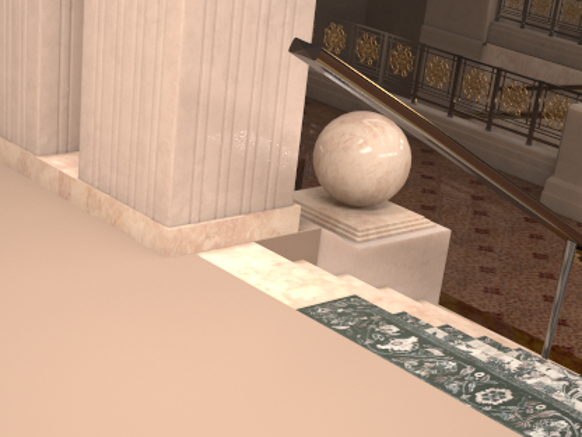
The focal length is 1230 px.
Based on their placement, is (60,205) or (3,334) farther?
(60,205)

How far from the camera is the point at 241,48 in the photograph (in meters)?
5.17

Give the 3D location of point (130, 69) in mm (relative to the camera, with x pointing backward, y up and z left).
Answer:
(-5232, 606, 664)

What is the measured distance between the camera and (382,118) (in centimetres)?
635

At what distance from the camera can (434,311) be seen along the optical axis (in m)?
6.00

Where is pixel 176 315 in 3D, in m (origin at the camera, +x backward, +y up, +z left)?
(-4.67, -0.37, 0.43)

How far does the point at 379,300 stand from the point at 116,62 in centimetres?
151

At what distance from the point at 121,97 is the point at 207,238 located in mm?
694

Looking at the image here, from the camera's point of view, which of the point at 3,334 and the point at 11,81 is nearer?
the point at 3,334

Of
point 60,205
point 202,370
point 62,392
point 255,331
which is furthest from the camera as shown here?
point 60,205

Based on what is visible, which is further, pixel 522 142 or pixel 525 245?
pixel 522 142

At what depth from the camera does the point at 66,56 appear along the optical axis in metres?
5.86

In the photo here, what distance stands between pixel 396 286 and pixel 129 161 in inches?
65.4

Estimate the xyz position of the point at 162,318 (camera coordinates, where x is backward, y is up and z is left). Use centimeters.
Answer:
(-463, -38, 48)

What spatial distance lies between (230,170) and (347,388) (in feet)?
4.66

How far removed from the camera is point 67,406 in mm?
3906

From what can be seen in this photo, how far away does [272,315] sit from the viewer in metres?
4.77

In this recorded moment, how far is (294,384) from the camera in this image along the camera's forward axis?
13.9ft

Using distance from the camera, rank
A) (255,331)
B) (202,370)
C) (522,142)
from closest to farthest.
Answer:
(202,370) < (255,331) < (522,142)

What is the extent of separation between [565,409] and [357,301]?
3.45 ft

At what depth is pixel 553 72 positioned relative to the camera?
15171 mm

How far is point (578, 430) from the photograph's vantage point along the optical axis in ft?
13.6

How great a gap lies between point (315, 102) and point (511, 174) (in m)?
2.36
